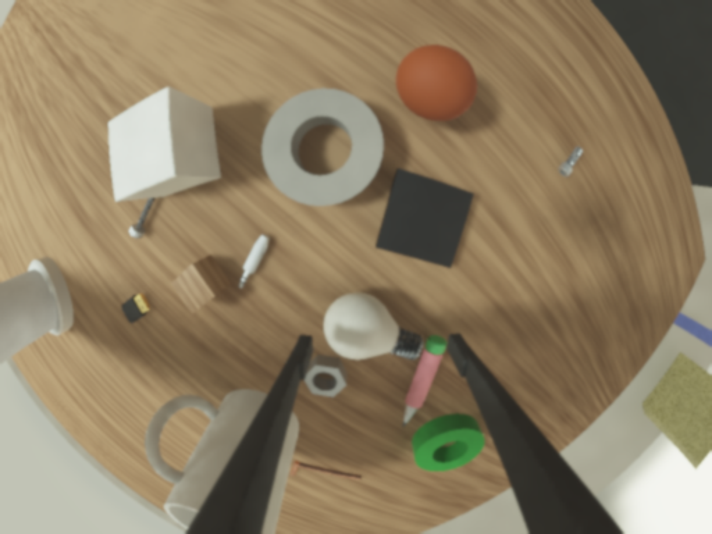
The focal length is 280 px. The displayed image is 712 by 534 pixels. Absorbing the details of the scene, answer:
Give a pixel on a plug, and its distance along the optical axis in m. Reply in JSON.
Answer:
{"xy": [255, 257], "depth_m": 0.160}

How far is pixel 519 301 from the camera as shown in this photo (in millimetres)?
172

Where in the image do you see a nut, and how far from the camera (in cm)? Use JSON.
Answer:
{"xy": [323, 383], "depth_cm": 18.6}

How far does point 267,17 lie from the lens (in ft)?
0.406

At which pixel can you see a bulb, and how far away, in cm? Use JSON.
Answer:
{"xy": [367, 330], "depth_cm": 13.9}

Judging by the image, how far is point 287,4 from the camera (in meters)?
0.121

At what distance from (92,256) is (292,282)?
197 millimetres

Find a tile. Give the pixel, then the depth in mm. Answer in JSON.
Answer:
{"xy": [423, 219], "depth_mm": 152}

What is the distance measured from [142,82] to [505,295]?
31.0 centimetres

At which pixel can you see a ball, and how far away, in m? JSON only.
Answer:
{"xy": [435, 82], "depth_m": 0.102}

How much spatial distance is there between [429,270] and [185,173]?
5.85 inches

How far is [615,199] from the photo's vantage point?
0.149 m

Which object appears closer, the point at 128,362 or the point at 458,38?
the point at 458,38

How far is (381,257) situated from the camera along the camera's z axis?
166mm

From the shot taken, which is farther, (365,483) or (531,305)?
(365,483)

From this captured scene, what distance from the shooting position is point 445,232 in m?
0.153

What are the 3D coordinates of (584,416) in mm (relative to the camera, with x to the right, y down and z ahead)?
(264, 173, 211)

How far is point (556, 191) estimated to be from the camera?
151 mm

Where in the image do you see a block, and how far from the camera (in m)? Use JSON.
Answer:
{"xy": [200, 282], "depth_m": 0.148}

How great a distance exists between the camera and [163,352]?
0.628 ft

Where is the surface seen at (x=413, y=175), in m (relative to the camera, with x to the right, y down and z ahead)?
(0.032, -0.050, 0.145)

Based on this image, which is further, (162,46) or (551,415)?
(551,415)

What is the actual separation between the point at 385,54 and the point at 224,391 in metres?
0.272
